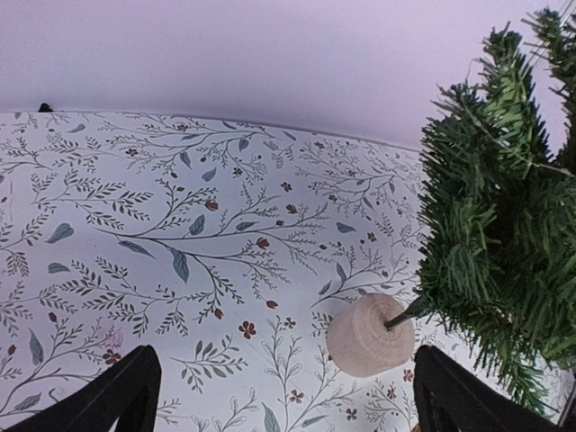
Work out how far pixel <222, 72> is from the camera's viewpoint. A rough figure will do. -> approximately 17 in
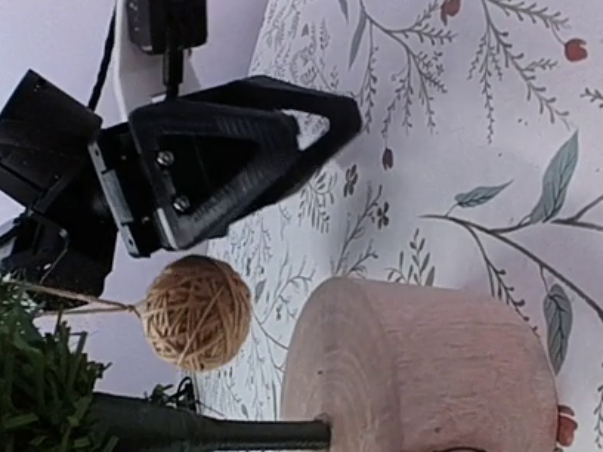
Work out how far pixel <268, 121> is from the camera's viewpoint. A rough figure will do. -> approximately 7 in
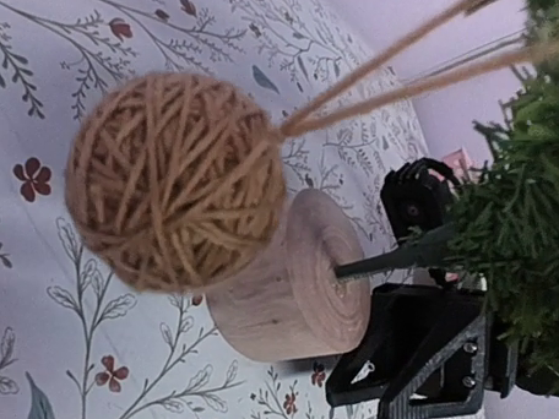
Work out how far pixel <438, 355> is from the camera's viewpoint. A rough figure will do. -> approximately 7 in
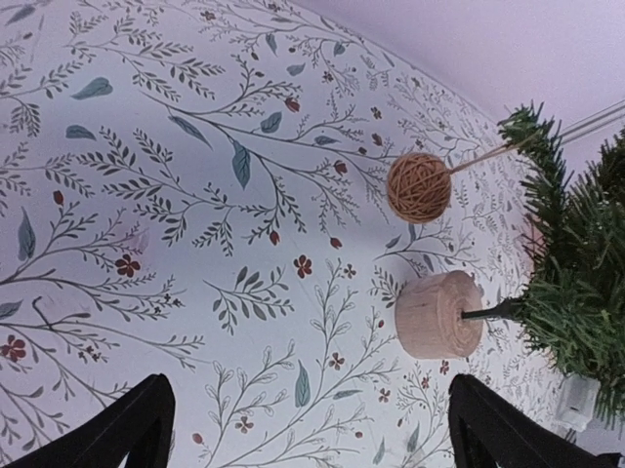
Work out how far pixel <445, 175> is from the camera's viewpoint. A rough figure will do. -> approximately 9 in
